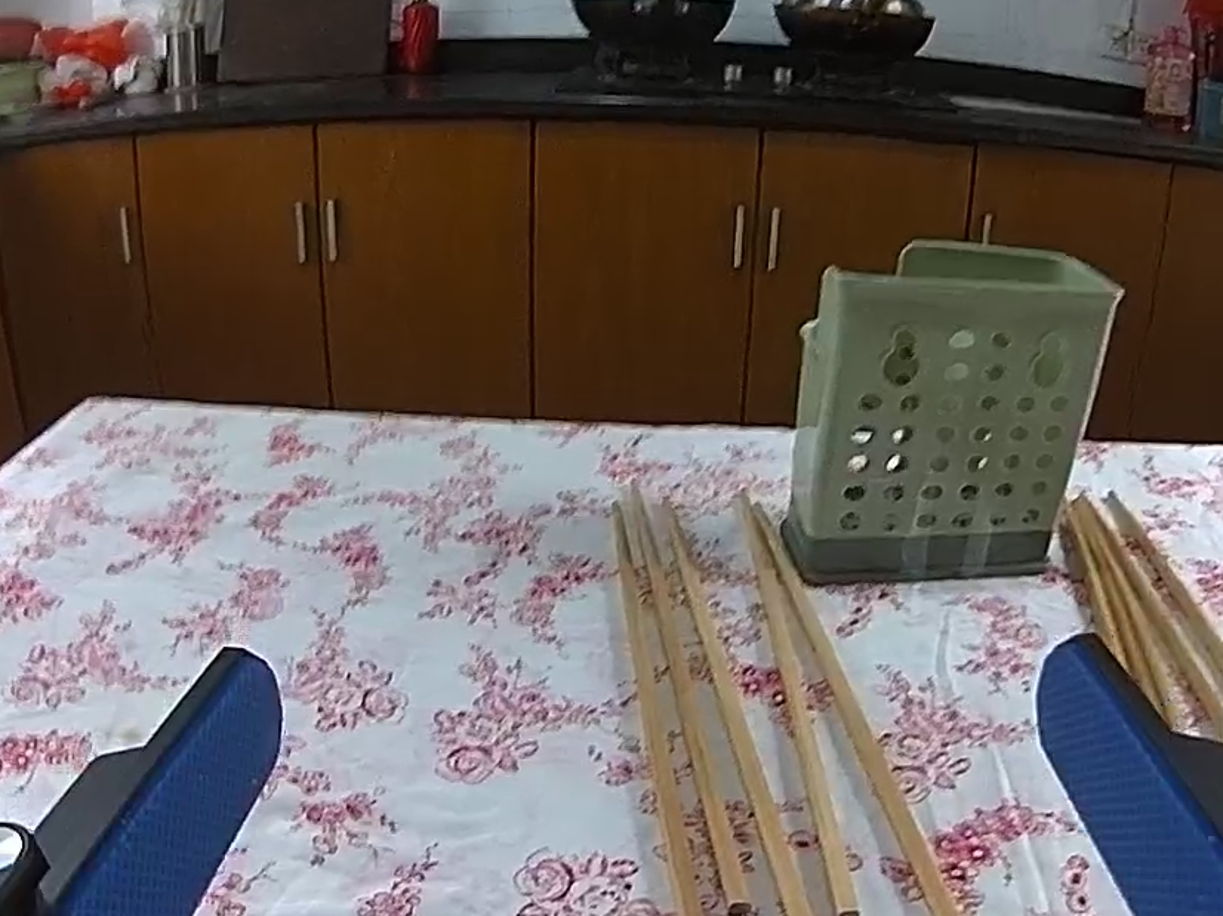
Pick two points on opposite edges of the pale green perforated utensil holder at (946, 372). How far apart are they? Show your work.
Actual size ≈ 15.6 cm
Edges: (933, 576), (970, 243)
Size in the image = √((970 - 933)² + (576 - 243)²) = 335 px
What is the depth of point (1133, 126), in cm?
181.4
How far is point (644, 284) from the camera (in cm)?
156.9
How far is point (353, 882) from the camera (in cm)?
23.2
